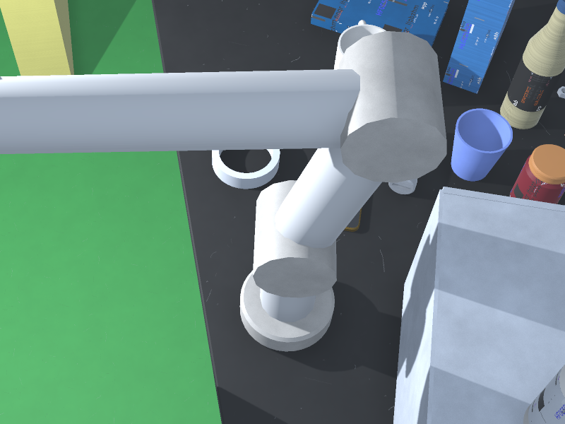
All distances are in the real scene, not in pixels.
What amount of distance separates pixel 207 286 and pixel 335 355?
0.610 feet

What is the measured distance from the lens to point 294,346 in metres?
1.008

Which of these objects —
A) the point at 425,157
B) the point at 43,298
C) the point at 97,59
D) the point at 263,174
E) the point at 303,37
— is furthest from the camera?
the point at 97,59

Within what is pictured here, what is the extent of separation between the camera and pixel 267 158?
118.6 cm

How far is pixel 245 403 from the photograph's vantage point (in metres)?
0.983

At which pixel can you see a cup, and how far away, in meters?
[481, 137], 1.187 meters

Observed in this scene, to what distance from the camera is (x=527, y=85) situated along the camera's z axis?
1.172 meters

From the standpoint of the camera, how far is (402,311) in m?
1.055

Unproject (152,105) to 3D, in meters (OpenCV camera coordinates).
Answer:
(-0.109, -0.090, 0.696)

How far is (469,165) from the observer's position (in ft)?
3.771

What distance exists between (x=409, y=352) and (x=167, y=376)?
0.993 m

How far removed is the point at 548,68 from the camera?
3.726ft

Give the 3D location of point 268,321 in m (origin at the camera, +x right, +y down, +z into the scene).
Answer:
(-0.018, 0.133, 1.006)

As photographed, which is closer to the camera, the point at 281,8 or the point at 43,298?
the point at 281,8

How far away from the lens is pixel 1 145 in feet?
2.343

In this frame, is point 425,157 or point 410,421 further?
point 410,421

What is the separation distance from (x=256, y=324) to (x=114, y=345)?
37.03 inches

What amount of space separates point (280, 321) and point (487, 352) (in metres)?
0.289

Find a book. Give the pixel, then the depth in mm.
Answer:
[383, 15], 1330 mm
